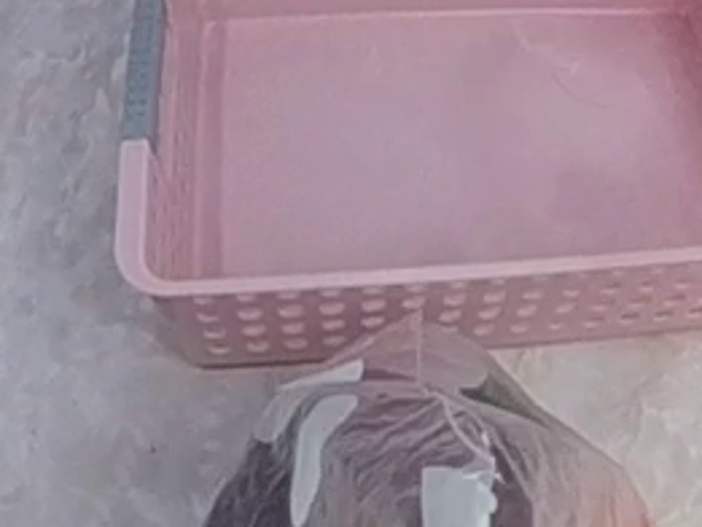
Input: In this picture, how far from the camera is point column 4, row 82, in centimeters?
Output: 46.6 centimeters
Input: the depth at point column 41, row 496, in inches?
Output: 14.2 inches
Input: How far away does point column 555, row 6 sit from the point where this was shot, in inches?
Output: 19.0 inches
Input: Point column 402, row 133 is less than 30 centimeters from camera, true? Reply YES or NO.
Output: NO
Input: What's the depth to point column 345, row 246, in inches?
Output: 16.3 inches
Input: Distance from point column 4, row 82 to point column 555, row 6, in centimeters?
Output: 29.3 centimeters
